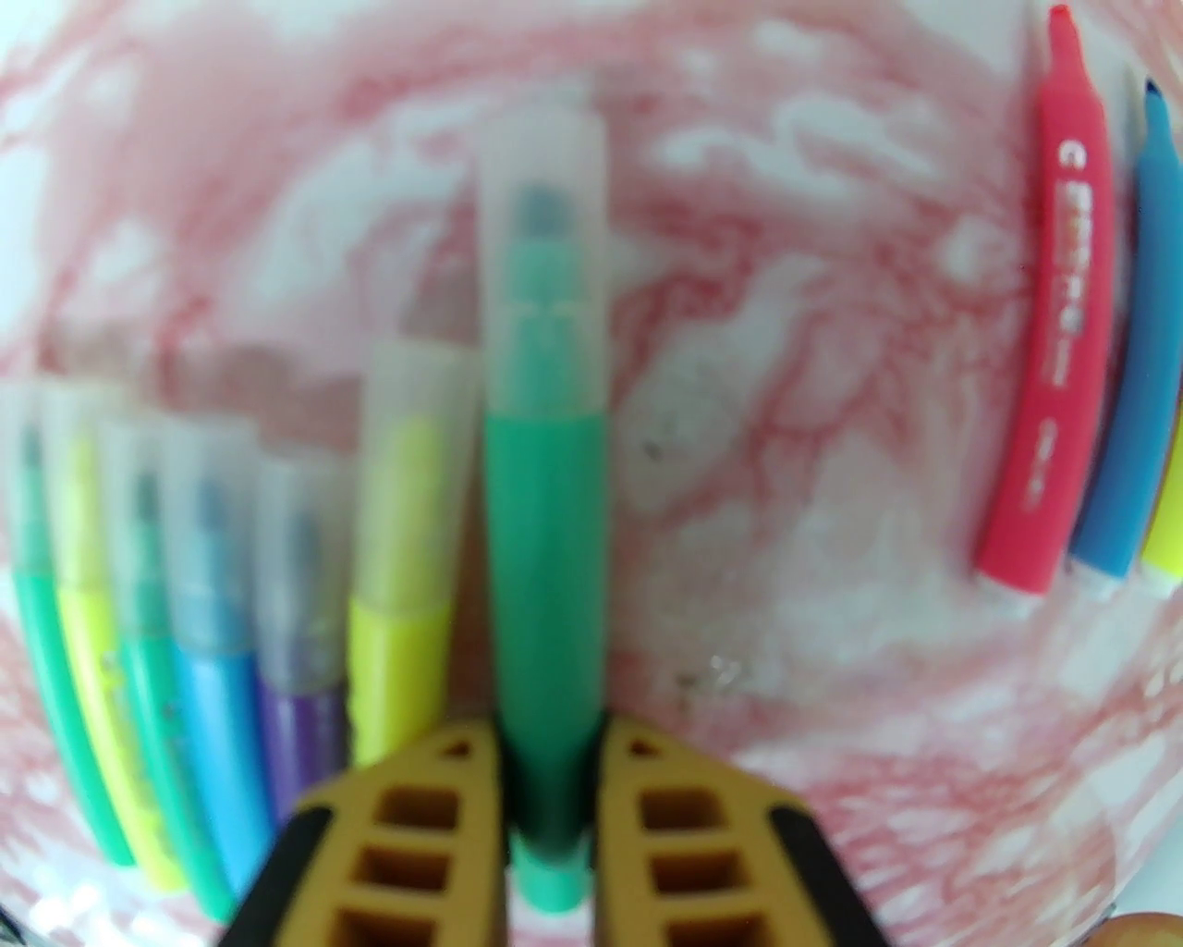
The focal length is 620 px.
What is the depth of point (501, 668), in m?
0.078
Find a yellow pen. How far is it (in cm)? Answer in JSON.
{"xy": [420, 386], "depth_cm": 8.1}
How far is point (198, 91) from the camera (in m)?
0.075
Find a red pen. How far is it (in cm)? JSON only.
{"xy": [1057, 419], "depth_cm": 7.4}
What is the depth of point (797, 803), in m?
0.060
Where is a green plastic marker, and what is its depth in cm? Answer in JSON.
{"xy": [543, 218], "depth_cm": 6.4}
